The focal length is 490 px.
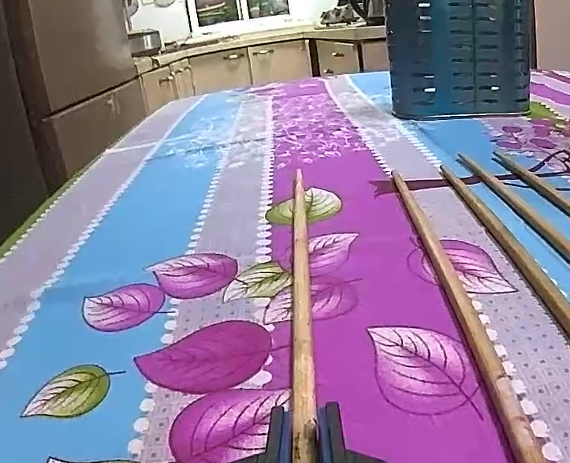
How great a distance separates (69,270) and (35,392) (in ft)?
0.331

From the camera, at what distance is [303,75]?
3.137 meters

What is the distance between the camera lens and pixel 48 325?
7.93 inches

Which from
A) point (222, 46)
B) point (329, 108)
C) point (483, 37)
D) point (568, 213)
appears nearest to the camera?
point (568, 213)

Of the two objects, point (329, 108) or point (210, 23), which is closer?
point (329, 108)

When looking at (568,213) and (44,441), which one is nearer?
(44,441)

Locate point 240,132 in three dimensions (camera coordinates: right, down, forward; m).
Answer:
(-0.044, -0.099, 0.478)

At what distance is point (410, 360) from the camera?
0.151 metres

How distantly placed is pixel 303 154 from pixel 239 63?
2.943 meters

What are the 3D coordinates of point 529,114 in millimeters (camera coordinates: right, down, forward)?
(246, -125, 441)

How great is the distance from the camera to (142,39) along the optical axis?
296.9 centimetres

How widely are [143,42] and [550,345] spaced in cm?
328.9

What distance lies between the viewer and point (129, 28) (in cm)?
326.5

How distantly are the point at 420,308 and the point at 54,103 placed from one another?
33.62 inches

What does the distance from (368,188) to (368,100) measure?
29.4 cm

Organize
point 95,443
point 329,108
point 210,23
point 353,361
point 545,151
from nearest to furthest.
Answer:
point 95,443 < point 353,361 < point 545,151 < point 329,108 < point 210,23

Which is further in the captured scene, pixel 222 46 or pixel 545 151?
pixel 222 46

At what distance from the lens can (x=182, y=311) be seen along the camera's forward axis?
0.197 meters

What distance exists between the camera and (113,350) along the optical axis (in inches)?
7.01

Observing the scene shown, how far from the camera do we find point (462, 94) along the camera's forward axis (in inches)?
16.92

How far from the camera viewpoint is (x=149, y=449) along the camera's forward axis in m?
0.130

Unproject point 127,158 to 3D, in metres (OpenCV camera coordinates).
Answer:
(-0.158, -0.076, 0.467)

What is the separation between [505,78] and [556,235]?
28.2 cm
